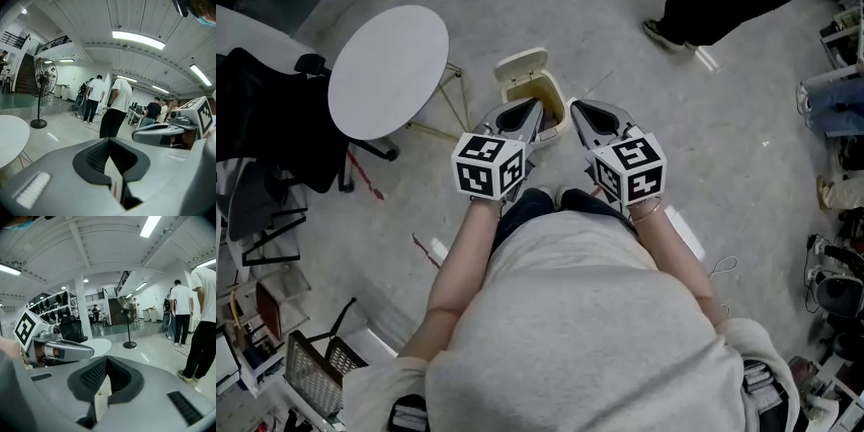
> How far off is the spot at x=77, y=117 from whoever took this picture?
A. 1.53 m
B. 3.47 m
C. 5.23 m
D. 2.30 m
D
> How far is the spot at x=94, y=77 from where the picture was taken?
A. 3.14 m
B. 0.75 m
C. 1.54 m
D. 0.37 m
A
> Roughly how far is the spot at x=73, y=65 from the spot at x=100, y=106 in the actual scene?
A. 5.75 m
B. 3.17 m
B
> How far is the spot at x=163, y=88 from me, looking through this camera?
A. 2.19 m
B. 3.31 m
B
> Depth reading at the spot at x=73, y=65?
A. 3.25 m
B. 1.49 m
A
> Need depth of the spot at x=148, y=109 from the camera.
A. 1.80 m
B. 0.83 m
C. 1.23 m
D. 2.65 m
A
